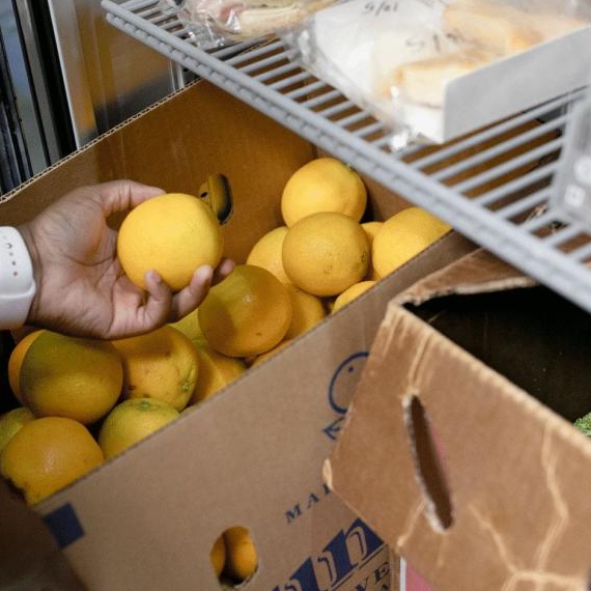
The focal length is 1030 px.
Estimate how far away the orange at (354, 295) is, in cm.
115.8
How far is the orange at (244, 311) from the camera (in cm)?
116.4
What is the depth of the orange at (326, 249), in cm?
118.5
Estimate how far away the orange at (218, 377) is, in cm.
122.1
